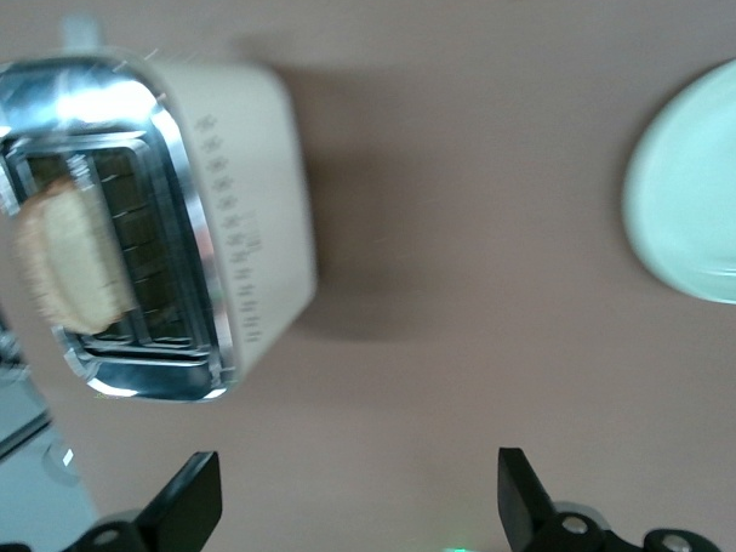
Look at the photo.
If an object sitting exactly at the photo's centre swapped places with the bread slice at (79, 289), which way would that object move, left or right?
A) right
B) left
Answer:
B
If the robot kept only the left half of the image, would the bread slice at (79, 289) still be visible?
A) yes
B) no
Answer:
A
